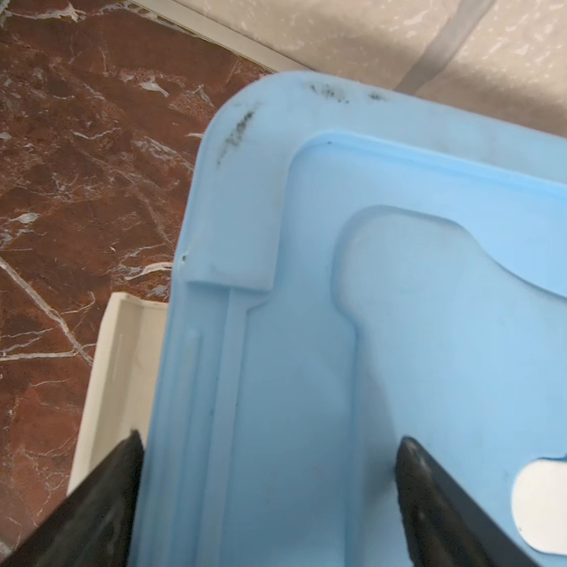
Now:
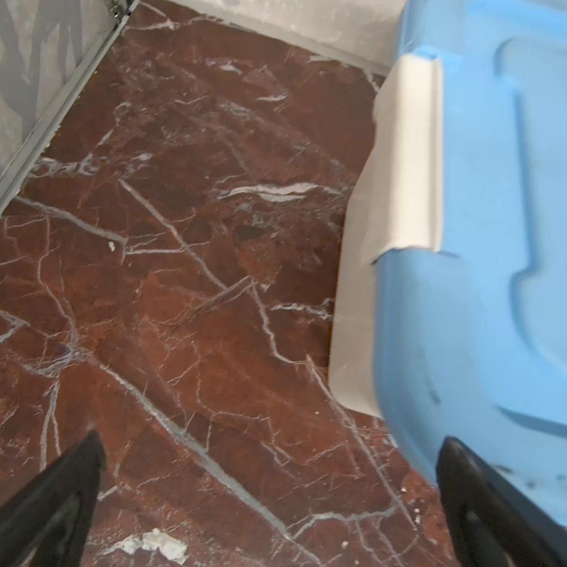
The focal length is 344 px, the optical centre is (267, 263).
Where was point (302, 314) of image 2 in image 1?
hidden
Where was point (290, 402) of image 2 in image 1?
hidden
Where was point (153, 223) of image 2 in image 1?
[37, 315]
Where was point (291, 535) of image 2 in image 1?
out of view
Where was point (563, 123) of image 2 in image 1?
[551, 405]
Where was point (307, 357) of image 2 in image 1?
hidden
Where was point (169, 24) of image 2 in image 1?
[71, 12]
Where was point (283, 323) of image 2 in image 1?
hidden
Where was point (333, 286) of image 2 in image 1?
hidden
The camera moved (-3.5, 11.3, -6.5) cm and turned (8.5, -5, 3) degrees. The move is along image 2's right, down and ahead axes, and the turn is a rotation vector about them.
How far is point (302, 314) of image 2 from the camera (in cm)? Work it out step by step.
Match in image 1: hidden, so can't triangulate
Depth by eye ≈ 30.0 cm
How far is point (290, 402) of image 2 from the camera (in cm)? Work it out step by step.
Match in image 1: hidden, so can't triangulate
Depth by eye ≈ 27.5 cm
